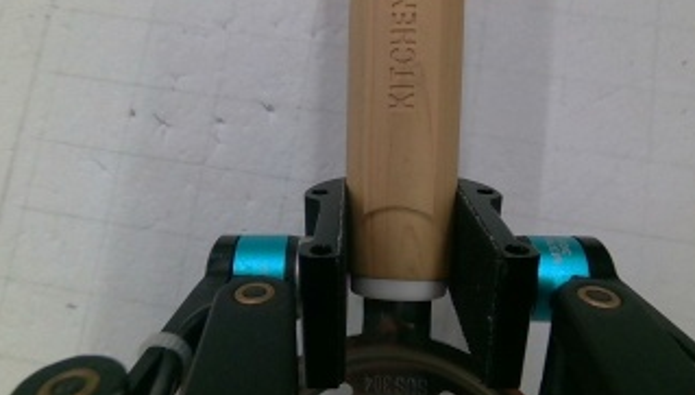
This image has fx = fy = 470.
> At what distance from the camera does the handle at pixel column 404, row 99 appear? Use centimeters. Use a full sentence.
The handle at pixel column 404, row 99 lies at roughly 8.0 centimeters from the camera.
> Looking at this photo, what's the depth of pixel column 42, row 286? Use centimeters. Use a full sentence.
The camera is separated from pixel column 42, row 286 by 12.8 centimeters.
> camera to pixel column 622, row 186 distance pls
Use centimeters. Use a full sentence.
Relative to the camera, pixel column 622, row 186 sits at a depth of 12.6 centimeters.
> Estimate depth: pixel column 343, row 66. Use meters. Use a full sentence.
The camera is separated from pixel column 343, row 66 by 0.133 meters.
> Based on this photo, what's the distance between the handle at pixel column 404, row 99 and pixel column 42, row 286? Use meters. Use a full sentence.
The vector from the handle at pixel column 404, row 99 to pixel column 42, row 286 has a length of 0.111 meters.
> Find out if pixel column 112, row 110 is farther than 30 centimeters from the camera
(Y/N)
N
